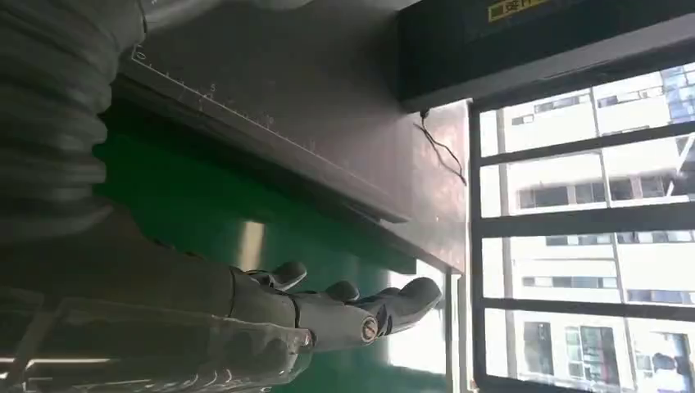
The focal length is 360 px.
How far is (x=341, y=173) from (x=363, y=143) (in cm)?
5.9

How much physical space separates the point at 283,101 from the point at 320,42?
0.296 ft

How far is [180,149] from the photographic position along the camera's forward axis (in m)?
0.27

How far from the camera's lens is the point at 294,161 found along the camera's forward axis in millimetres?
300

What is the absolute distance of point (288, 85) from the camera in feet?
0.98

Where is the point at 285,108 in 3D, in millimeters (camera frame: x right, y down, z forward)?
(-52, -75, 293)

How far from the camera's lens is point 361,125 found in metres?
0.39

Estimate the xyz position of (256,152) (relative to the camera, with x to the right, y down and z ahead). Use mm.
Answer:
(-70, -36, 272)

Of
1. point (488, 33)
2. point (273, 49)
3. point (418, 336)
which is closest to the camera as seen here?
point (273, 49)

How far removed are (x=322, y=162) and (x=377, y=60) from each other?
184 millimetres

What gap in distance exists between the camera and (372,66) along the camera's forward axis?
16.61 inches

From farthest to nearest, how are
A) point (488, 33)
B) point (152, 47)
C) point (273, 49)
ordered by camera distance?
point (488, 33), point (273, 49), point (152, 47)

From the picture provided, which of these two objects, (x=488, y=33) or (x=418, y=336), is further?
(x=418, y=336)

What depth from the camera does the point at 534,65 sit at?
1.221 ft

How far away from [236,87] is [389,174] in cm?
22.9

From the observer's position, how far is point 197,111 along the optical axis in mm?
229

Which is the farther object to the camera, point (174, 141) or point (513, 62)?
point (513, 62)

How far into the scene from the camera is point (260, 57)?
0.27m

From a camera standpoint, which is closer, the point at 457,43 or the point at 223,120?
the point at 223,120

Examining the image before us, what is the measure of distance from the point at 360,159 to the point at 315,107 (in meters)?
0.08

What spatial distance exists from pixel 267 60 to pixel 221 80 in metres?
0.05

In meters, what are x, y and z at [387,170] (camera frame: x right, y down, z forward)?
(0.047, -0.034, 0.429)

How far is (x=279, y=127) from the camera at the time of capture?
285 mm
